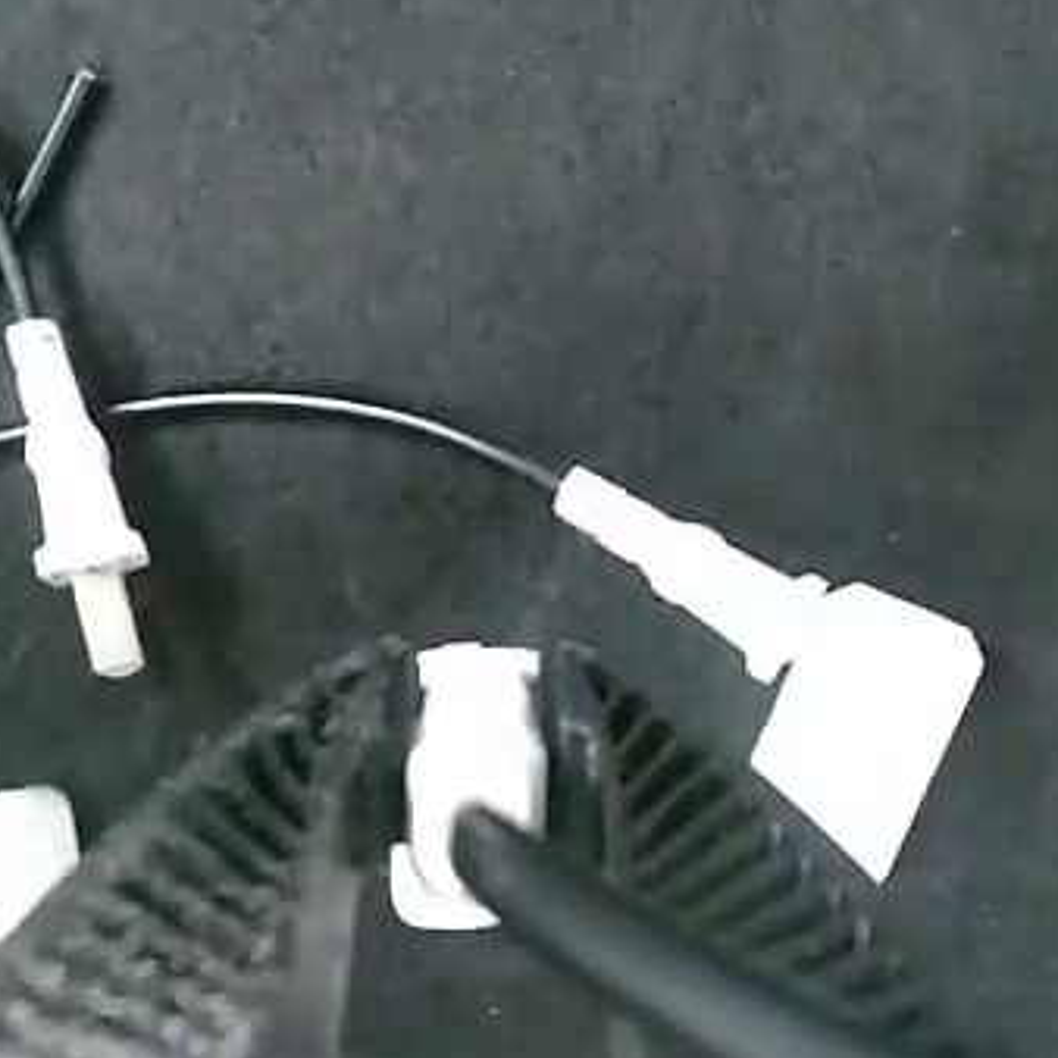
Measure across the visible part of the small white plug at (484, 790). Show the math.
Physical size ≈ 1.2 cm
Endpoints: (406, 779), (546, 799)
Size in pixels = √((546 - 406)² + (799 - 779)²) = 141 px
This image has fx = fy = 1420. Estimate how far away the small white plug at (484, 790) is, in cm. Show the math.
Distance from the camera = focal length · physical size / size in pixels = 1420 · 1.2 / 141 = 12.1 cm
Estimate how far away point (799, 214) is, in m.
0.197
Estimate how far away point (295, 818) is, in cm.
10.8
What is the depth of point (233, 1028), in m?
0.087
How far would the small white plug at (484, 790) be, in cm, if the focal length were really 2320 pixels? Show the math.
Distance from the camera = focal length · physical size / size in pixels = 2320 · 1.2 / 141 = 19.7 cm
